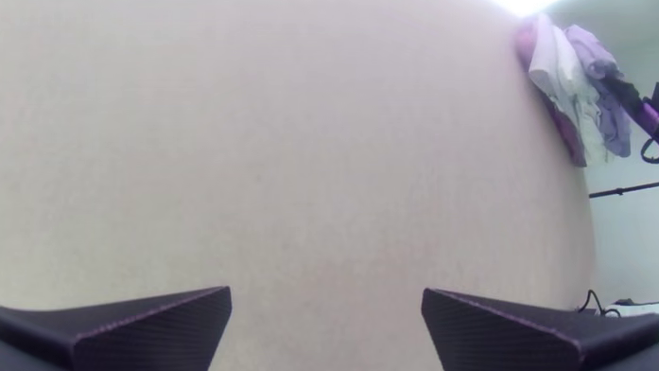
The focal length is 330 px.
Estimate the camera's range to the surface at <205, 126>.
21.0 cm.
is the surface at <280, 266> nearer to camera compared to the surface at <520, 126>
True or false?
True.
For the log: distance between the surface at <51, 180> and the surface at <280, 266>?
16.8 cm.
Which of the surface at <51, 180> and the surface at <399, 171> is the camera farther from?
The surface at <399, 171>.
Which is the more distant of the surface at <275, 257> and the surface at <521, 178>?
The surface at <521, 178>.
